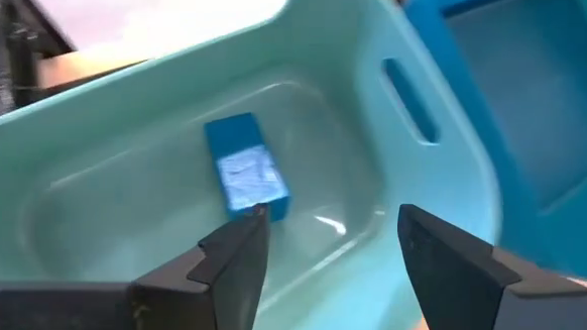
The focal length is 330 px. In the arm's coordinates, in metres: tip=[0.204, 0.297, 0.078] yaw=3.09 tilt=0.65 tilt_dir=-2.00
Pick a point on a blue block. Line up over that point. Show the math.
Blue block: at (251, 181)
Where the gripper would land: (288, 231)
Error right in the image ≈ -0.024 m
Error up in the image ≈ 0.025 m
Image right, in the arm's axes = (cos(yaw), sin(yaw)) = (cos(3.09), sin(3.09)) = (-0.999, 0.052)
Image up, in the arm's axes = (-sin(yaw), cos(yaw)) = (-0.052, -0.999)
Move = error right · image right + error up · image up = -0.024 · (-0.999, 0.052) + 0.025 · (-0.052, -0.999) = (0.023, -0.026) m
Target = tip + move = (0.204, 0.297) + (0.023, -0.026) = (0.227, 0.271) m
Length of the move = √(0.023² + (-0.026)²) = 0.035 m
Lined up to begin with (within 0.02 m)? 0.035 ≥ 0.02, so no
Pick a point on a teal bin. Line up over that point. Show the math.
Teal bin: at (105, 199)
Where the gripper would land: (288, 231)
Error right in the image ≈ -0.097 m
Error up in the image ≈ 0.015 m
Image right, in the arm's axes = (cos(yaw), sin(yaw)) = (cos(3.09), sin(3.09)) = (-0.999, 0.052)
Image up, in the arm's axes = (-sin(yaw), cos(yaw)) = (-0.052, -0.999)
Move = error right · image right + error up · image up = -0.097 · (-0.999, 0.052) + 0.015 · (-0.052, -0.999) = (0.096, -0.020) m
Target = tip + move = (0.204, 0.297) + (0.096, -0.020) = (0.300, 0.277) m
Length of the move = √(0.096² + (-0.020)²) = 0.098 m
Lined up to begin with (within 0.02 m)? 0.098 ≥ 0.02, so no
